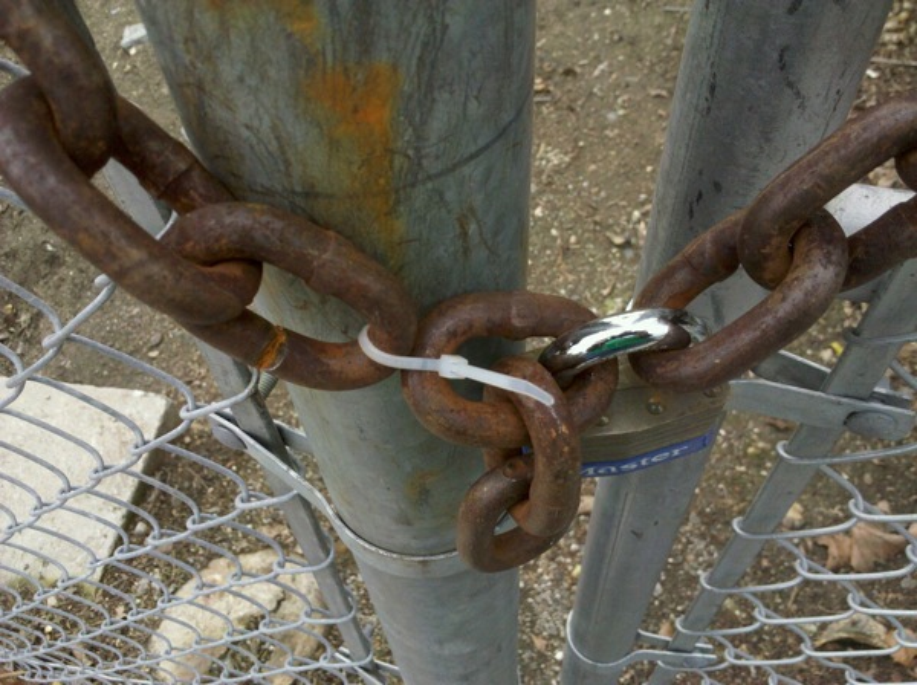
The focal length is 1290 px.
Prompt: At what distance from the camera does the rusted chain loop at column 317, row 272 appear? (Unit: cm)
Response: Roughly 29.2 cm.

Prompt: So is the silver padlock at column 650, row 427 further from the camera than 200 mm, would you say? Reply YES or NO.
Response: YES.

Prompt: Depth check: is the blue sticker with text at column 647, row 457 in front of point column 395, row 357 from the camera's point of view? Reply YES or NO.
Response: NO.

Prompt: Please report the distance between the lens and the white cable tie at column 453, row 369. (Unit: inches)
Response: Roughly 12.4 in.

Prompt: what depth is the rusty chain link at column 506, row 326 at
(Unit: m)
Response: Roughly 0.327 m.

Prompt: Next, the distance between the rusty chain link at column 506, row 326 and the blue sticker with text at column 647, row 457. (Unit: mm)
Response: Roughly 84 mm.

